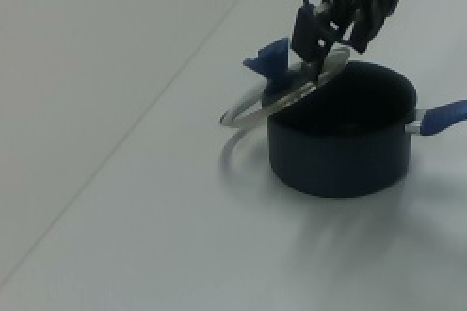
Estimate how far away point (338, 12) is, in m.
1.132
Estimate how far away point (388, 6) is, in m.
1.207
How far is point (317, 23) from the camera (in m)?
1.117
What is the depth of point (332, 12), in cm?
113.1
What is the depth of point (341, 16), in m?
1.144
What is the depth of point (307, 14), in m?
1.120
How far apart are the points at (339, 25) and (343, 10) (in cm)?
1.9
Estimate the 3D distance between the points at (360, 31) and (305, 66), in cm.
8.1
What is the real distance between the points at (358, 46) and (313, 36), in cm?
12.7
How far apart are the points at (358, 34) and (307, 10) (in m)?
0.129
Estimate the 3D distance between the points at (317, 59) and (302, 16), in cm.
7.0
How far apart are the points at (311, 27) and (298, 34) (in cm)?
2.7
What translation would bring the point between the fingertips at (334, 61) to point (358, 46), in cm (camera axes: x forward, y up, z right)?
1.1, 1.8, 2.7
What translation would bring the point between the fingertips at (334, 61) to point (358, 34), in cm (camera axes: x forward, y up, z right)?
0.2, 2.9, 2.6
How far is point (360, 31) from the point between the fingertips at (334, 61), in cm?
4.2
